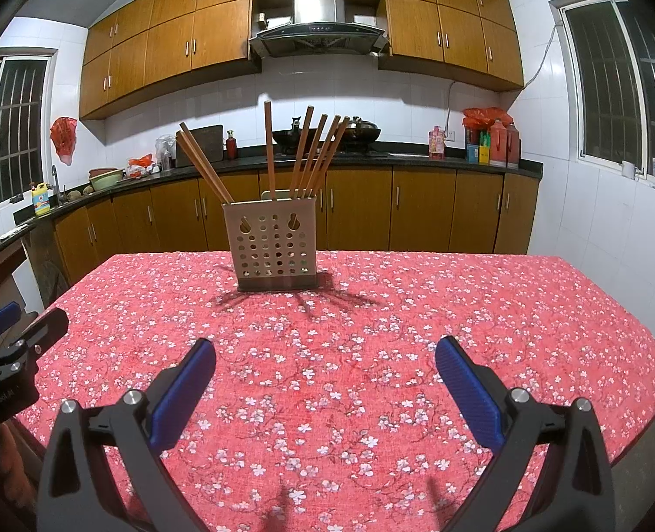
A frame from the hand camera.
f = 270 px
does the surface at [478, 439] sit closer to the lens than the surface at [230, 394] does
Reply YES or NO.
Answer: YES.
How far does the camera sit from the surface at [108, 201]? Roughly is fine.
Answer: 1.4 meters.
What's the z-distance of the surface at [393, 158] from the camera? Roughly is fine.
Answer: 1.4 meters.
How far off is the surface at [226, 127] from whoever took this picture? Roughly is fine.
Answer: 1.8 meters.
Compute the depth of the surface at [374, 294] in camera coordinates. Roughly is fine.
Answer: 0.4 meters.
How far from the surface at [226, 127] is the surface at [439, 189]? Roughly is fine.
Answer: 1.6 meters.
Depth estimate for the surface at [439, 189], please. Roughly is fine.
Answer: 1.5 meters.
